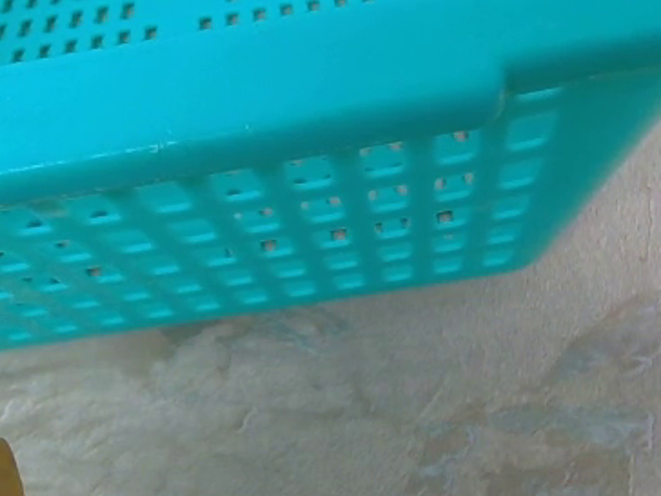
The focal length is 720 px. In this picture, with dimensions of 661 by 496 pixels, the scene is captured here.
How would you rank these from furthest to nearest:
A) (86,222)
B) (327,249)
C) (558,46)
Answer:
(327,249)
(86,222)
(558,46)

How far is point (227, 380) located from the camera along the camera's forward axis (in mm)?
167

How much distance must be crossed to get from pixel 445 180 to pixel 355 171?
0.67 inches

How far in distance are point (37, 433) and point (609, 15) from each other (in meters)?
0.152

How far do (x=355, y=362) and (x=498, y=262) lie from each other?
0.131ft

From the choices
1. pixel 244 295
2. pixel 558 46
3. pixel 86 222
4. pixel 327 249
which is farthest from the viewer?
pixel 244 295

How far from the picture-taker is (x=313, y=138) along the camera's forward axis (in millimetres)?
69

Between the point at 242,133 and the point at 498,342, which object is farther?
the point at 498,342

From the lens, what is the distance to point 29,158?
0.069m

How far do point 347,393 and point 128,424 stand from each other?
0.164 feet

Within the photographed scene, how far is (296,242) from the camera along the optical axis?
0.126 meters

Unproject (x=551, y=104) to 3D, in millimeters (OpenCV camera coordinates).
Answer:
(28, -18, 87)

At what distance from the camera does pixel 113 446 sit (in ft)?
0.535

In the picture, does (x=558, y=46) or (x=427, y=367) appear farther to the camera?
(x=427, y=367)

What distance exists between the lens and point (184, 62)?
69 mm

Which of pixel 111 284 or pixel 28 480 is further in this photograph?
pixel 28 480

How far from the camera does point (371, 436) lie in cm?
15.5

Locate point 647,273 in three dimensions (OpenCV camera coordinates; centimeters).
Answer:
(7.5, 0.6, 16.6)

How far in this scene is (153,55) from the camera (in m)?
0.069

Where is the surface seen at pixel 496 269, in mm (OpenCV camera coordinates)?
(38, 5, 161)

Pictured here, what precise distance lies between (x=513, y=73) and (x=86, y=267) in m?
0.087

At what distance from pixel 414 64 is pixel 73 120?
33mm

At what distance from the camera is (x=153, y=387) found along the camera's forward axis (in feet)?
0.556
